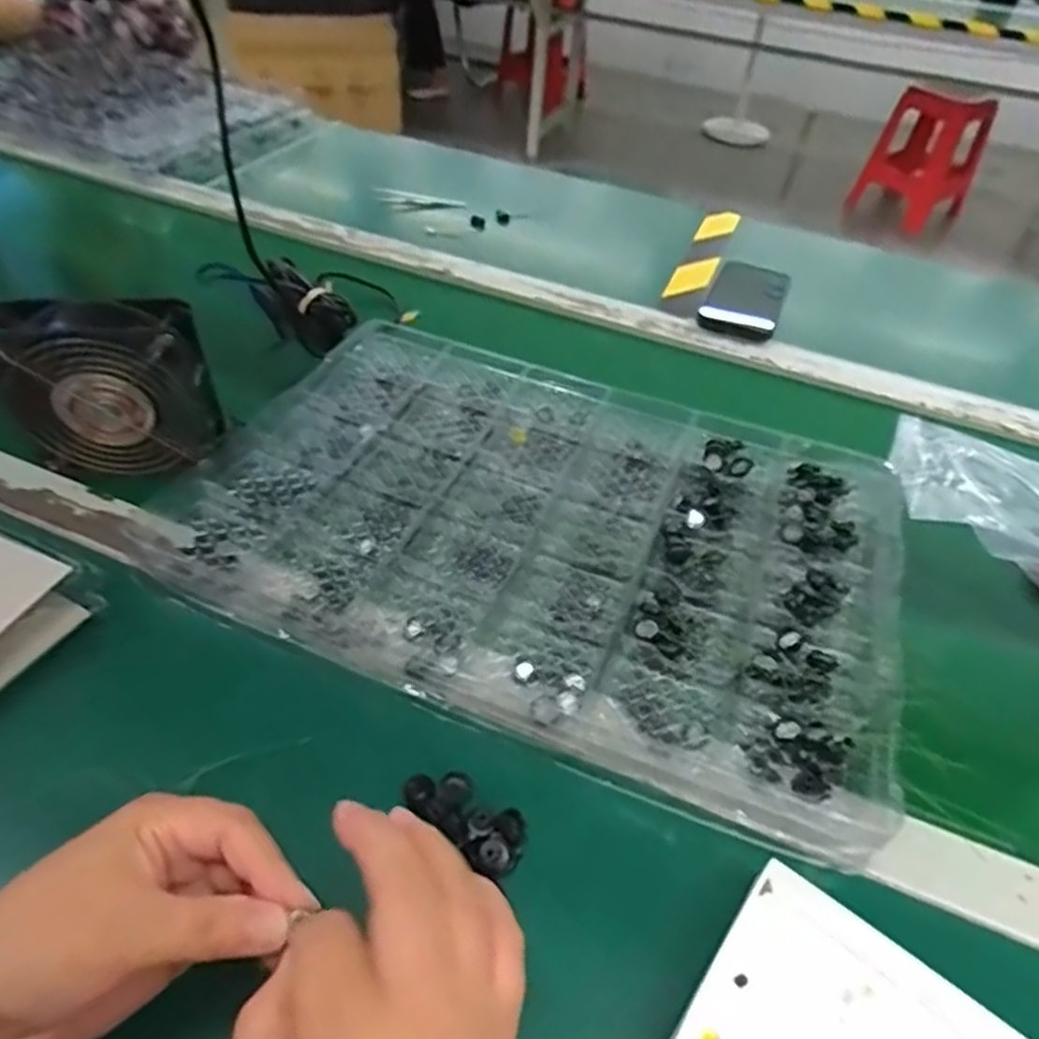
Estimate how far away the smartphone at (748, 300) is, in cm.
75.0
